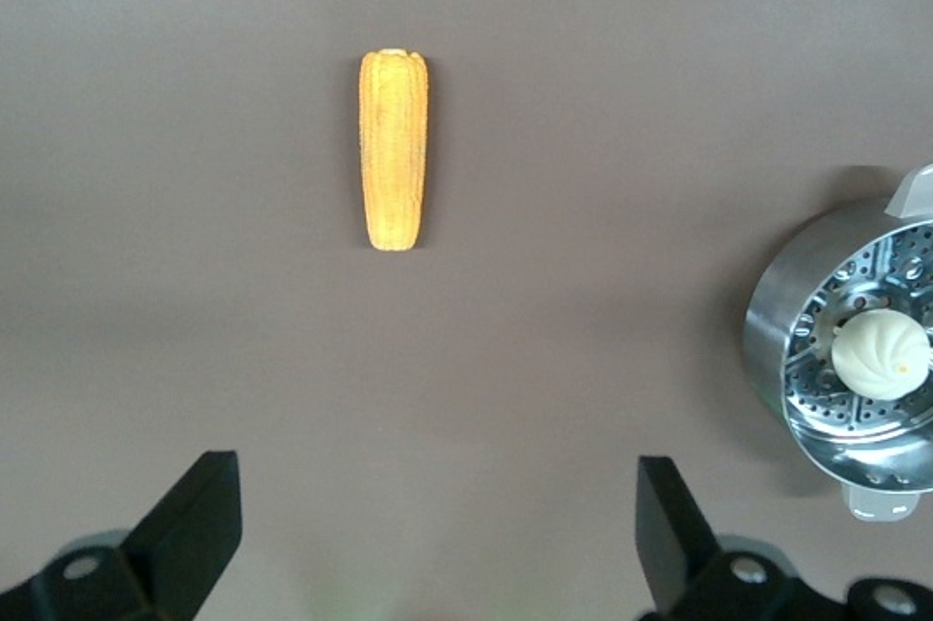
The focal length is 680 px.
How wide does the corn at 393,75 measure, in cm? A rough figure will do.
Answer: approximately 5 cm
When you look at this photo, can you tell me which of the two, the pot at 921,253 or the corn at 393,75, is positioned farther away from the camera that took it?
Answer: the pot
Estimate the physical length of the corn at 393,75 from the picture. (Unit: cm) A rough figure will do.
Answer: approximately 15 cm
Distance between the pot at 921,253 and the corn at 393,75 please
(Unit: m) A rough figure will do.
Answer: approximately 0.47 m
